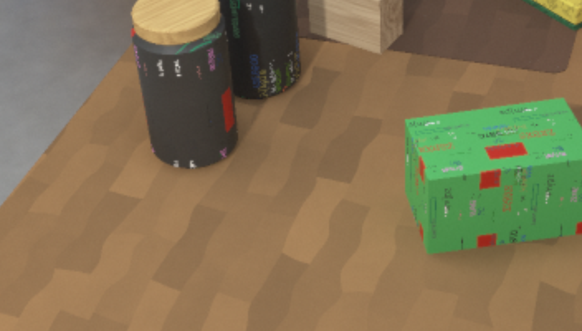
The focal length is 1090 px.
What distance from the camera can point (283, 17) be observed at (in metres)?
0.917

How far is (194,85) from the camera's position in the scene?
83.9cm

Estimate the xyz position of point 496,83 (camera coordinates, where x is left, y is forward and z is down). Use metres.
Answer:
(-0.176, 0.963, -0.071)

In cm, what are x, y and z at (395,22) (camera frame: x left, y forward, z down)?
(-9.6, 100.8, -13.1)

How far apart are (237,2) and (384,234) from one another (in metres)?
0.225

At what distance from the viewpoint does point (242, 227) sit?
2.768ft

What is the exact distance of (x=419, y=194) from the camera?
80.8cm

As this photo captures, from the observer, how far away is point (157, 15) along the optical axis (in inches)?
32.41

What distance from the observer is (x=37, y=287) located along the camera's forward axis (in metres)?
0.806

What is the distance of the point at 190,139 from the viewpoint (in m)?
0.872

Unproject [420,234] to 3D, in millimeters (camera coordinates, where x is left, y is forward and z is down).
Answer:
(-94, 826, 50)

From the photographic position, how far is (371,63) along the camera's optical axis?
0.996 metres

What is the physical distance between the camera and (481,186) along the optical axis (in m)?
0.776
